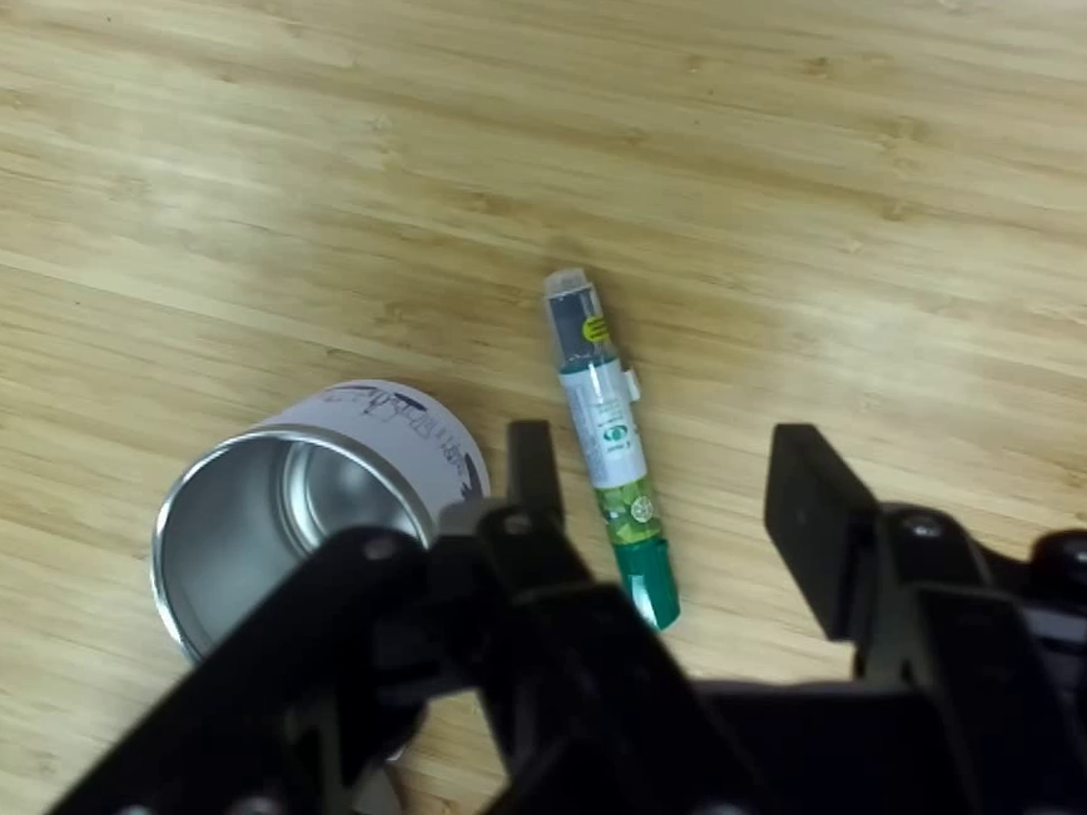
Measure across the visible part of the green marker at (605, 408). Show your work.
Real span ≈ 12.8 cm
Edge pixels: (564, 271), (670, 622)
Span in the image = √((670 - 564)² + (622 - 271)²) = 367 px
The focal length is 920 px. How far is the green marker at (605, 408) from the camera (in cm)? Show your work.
Distance = focal length × real span / span in the image = 920 × 12.8 / 367 = 32.1 cm
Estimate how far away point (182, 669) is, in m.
0.38
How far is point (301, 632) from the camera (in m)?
0.10
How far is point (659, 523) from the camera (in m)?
0.32
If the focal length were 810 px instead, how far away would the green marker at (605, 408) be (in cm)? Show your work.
Distance = focal length × real span / span in the image = 810 × 12.8 / 367 = 28.3 cm
